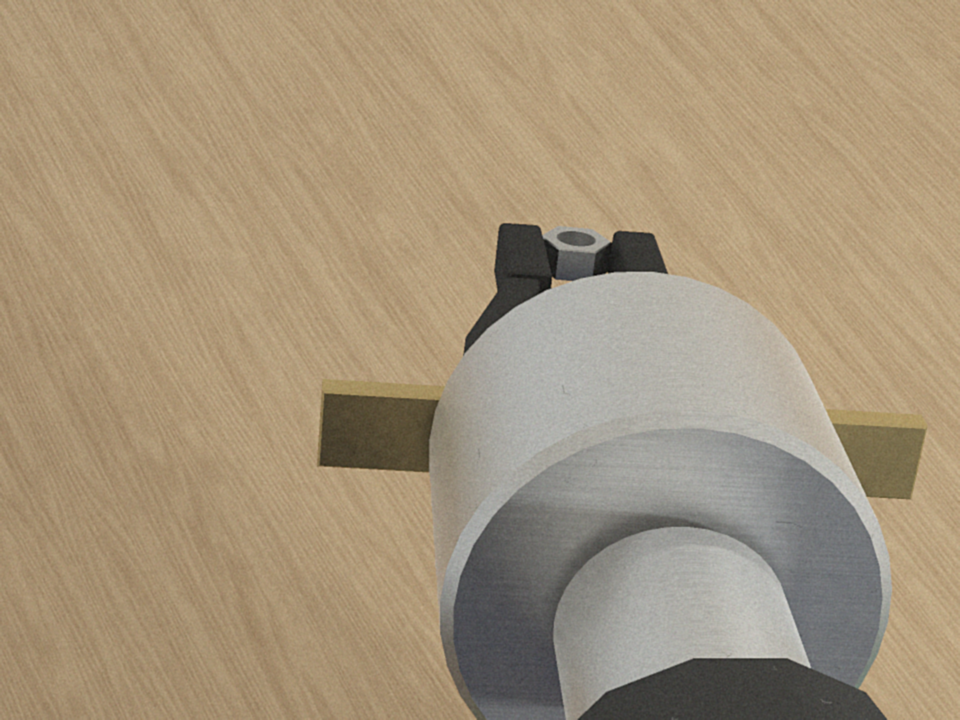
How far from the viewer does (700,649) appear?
296 mm

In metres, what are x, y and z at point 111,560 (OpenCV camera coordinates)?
(-0.362, 0.197, 1.880)

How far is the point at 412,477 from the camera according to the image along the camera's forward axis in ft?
6.464

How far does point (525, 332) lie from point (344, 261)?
179.1 centimetres

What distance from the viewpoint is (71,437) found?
1969 millimetres

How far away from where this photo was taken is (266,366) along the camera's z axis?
2047 millimetres

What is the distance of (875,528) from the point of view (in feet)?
1.106

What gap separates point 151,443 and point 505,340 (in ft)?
5.377

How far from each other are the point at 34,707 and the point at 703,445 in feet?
5.077

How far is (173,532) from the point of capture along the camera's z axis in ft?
6.254

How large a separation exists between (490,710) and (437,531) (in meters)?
0.035

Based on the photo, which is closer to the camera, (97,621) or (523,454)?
(523,454)

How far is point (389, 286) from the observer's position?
2.131 m

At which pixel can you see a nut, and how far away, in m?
[576,253], 0.483 m

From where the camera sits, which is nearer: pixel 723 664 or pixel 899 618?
pixel 723 664

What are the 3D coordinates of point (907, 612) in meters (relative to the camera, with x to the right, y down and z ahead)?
(0.427, 0.252, 1.913)

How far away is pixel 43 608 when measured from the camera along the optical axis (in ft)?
6.039
